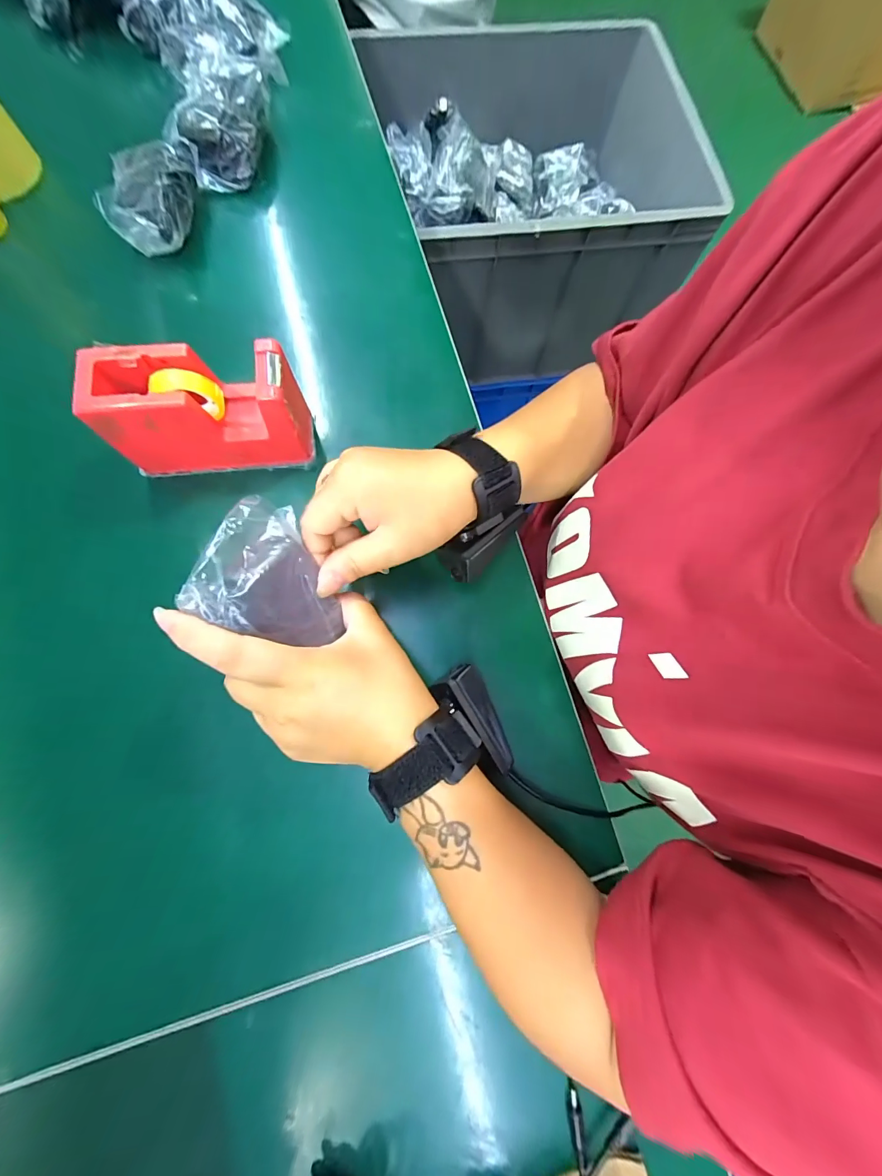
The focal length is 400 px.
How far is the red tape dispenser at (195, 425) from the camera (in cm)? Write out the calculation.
Opposite edges: (72, 412), (305, 401)
Actual span ≈ 16.7 cm
Apparent span = √((305 − 72)² + (412 − 401)²) = 233 px
Distance from the camera = focal length × actual span / apparent span = 400 × 16.7 / 233 = 28.7 cm
